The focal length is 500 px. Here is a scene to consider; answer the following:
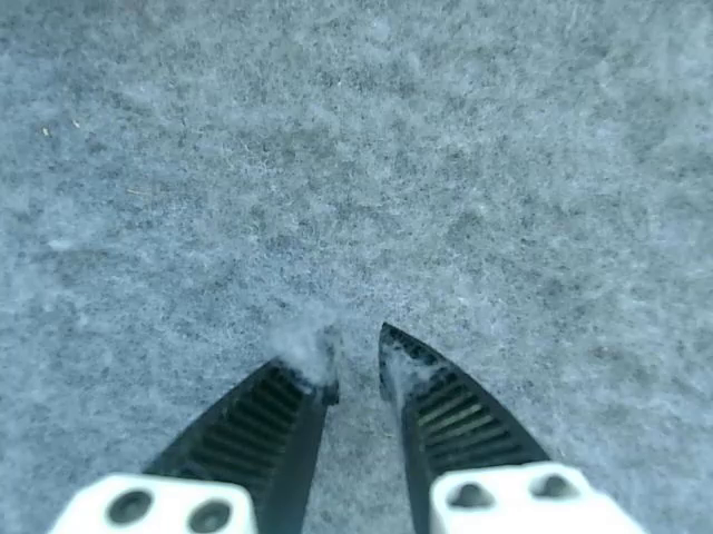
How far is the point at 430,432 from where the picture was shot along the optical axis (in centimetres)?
9.3

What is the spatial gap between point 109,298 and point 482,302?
9.9cm

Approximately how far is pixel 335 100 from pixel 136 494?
0.104 meters

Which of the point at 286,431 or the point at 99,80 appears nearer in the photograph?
the point at 286,431

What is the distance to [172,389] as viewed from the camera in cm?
13.3

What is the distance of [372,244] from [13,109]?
105 mm

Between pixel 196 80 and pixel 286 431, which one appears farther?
pixel 196 80

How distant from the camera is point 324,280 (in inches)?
5.25

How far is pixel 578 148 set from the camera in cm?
13.4

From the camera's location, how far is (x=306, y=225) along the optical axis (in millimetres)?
134

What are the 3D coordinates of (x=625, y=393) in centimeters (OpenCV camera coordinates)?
(6.9, 3.3, 13.0)

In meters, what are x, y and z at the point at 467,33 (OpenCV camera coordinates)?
(0.030, -0.062, 0.136)

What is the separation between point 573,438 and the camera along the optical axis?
0.130m

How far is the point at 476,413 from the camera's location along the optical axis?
94mm

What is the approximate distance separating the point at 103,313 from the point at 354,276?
2.66 inches

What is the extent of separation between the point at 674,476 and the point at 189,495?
0.406 feet

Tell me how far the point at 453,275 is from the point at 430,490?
65 mm

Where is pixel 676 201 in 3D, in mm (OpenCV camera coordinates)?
(84, -17, 132)

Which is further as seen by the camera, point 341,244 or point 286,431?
point 341,244

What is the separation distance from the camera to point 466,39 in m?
0.136

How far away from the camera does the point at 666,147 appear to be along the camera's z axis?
0.133 m
